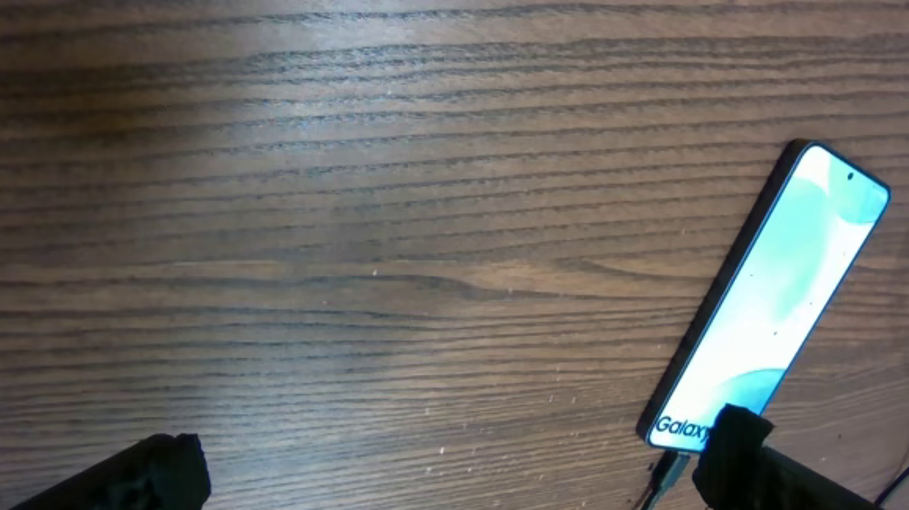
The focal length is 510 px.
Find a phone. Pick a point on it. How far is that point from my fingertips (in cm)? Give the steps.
Where the fingertips would meet: at (429, 464), depth: about 9.5 cm
Phone: at (821, 201), depth: about 22.9 cm
Ahead = object depth - fingertip depth = 22.9 - 9.5 = 13.4 cm
Right of the fingertips: about 17.7 cm
Down from the fingertips: about -7.1 cm
Total distance = sqrt(ahead^2 + right^2 + down^2) = sqrt(13.4^2 + 17.7^2 + (-7.1)^2) = 23.3 cm
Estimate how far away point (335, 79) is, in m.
0.15
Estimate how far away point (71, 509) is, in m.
0.07
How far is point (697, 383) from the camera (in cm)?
24.7
